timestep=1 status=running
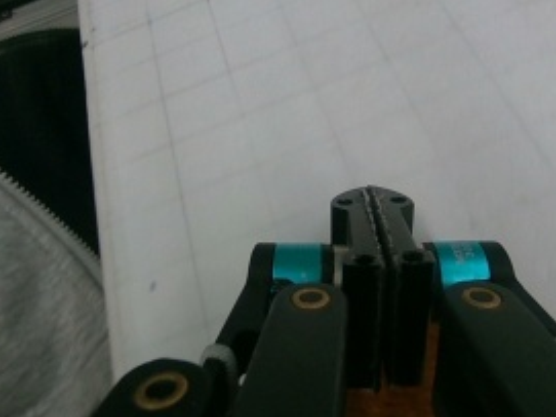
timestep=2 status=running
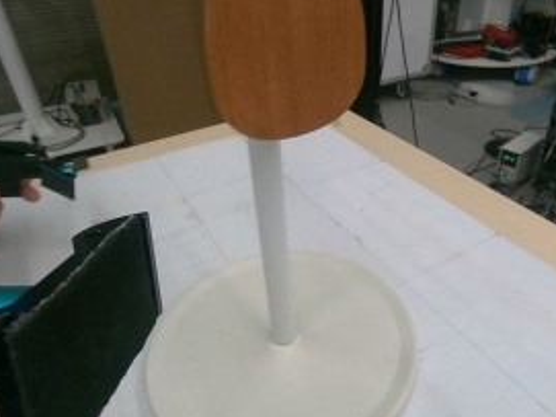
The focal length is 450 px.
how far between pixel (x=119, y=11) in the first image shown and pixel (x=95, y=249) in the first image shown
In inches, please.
4.5 in
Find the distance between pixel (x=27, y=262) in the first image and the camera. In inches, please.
8.3 in
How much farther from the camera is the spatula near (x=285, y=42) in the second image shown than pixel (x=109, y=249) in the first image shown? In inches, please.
2.4 in
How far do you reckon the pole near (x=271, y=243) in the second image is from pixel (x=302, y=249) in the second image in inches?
6.5 in
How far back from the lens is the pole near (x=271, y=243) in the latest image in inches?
11.4 in
